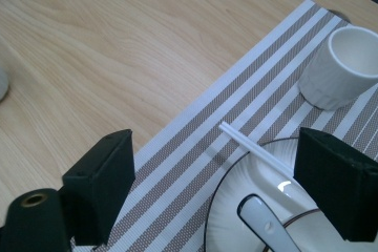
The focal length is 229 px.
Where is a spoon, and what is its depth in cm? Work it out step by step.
Location: (264, 222)
Edge pixels: (258, 237), (278, 219)
Apparent size = √((278 - 258)² + (237 - 219)²) = 27 px
True size ≈ 1.5 cm
Distance = focal length × true size / apparent size = 229 × 1.5 / 27 = 12.7 cm
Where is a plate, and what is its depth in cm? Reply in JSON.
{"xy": [225, 209], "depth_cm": 20.3}
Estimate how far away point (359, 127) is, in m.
0.260
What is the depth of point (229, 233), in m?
0.201
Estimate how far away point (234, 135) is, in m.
0.205
